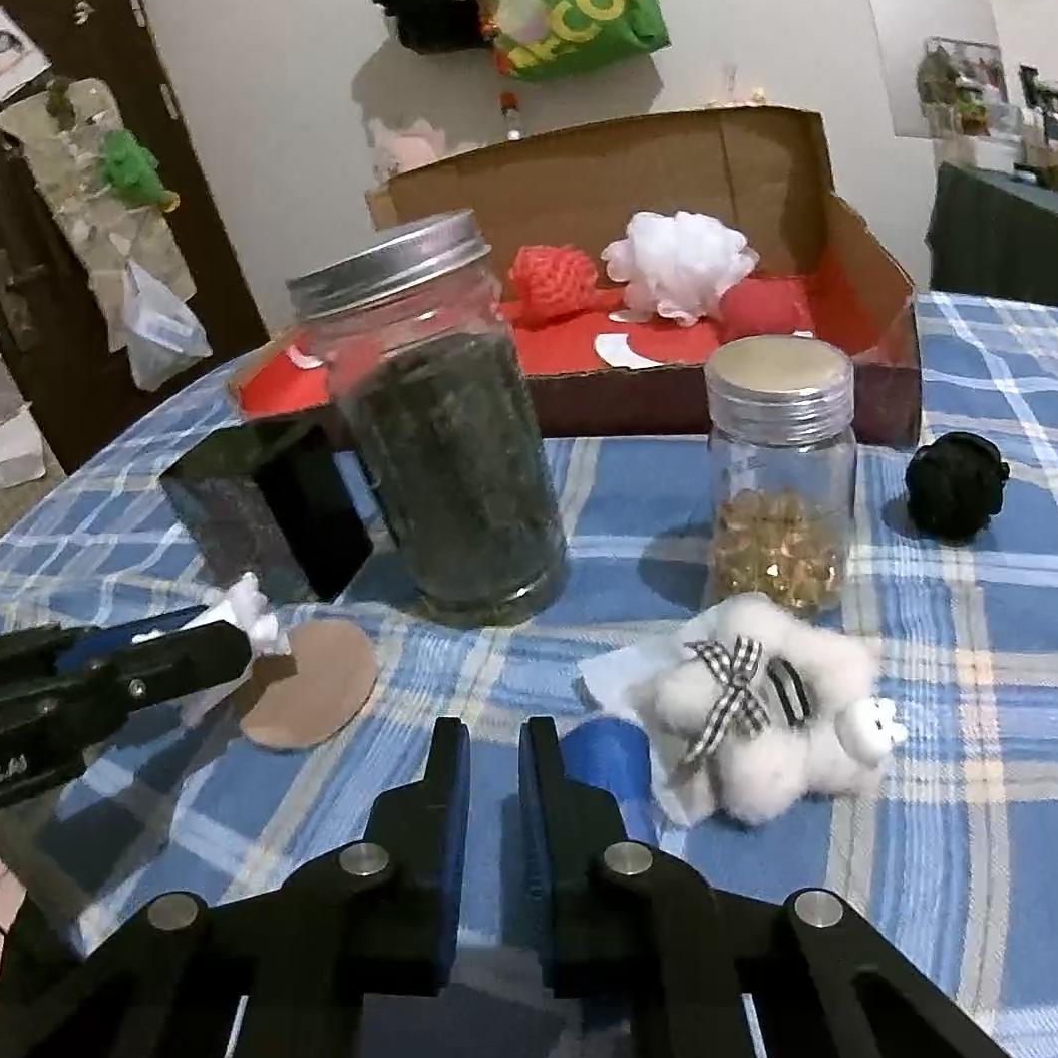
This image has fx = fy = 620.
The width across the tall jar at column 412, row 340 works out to 5 cm.
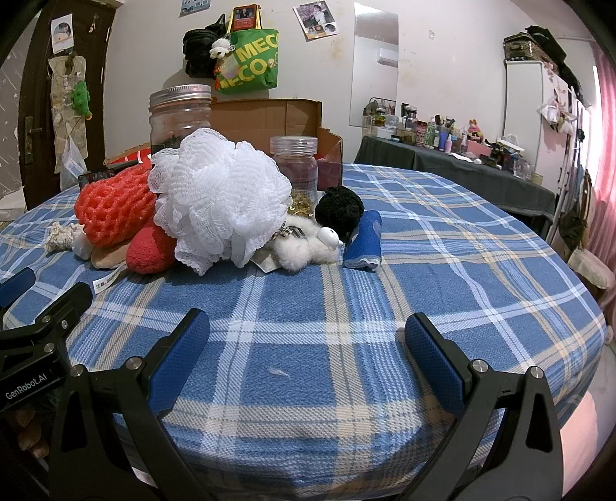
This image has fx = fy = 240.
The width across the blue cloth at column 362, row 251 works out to 2 cm.
